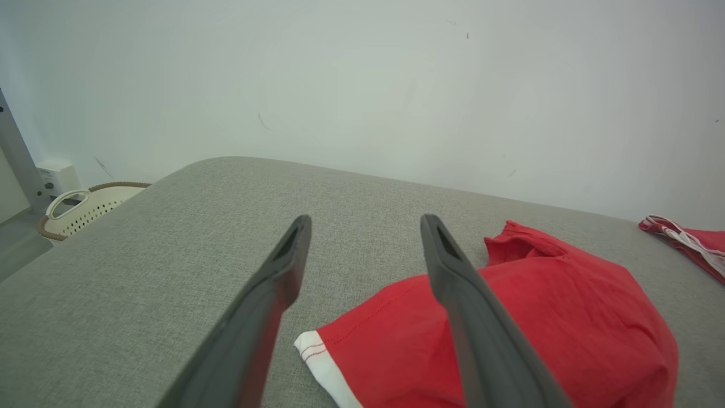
Question: Not the pixel distance, the real one: how far is point (453, 41) from the cream perforated basket located at (85, 210), in centimeters?
Answer: ~91.6 cm.

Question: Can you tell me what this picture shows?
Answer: Two dark gripper fingers reach over a grey surface with a crumpled red cloth on it, with another red and white fabric item at the right, a basket at the left and a pale wall behind.

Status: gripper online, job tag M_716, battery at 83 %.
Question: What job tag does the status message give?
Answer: The job tag is M_716.

Question: Which one is more in the foreground, point (196, 265) or point (370, 50)?
Answer: Point (196, 265).

Question: How far off is the cream perforated basket located at (85, 210) from whoever took this picture, in centimeters?
Answer: ~65.2 cm.

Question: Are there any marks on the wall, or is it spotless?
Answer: It has a few small dark scuffs and faint scratches on it.

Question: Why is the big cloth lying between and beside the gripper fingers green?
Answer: That cloth is actually red, not green.

